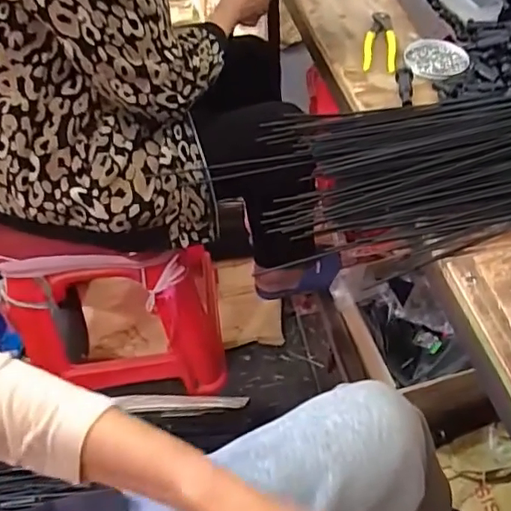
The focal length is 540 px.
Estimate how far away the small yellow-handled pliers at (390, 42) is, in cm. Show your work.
Opposite edges: (373, 13), (370, 70)
Physical span across the line of sight ≈ 8.4 cm
Apparent span = √((373 - 370)² + (70 - 13)²) = 57 px
Depth = focal length × physical span / apparent span = 540 × 8.4 / 57 = 79.6 cm
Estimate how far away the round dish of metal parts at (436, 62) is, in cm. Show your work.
Opposite edges: (403, 60), (470, 60)
Physical span across the line of sight ≈ 9.5 cm
Apparent span = 470 - 403 = 67 px
Depth = focal length × physical span / apparent span = 540 × 9.5 / 67 = 76.6 cm
